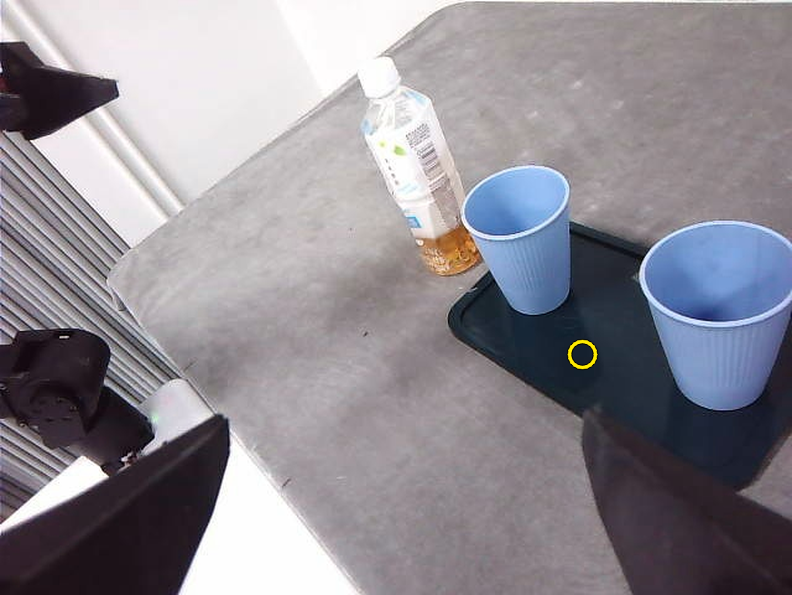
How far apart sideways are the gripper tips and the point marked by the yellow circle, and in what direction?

13.9 cm to the right

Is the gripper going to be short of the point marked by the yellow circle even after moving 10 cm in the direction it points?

yes

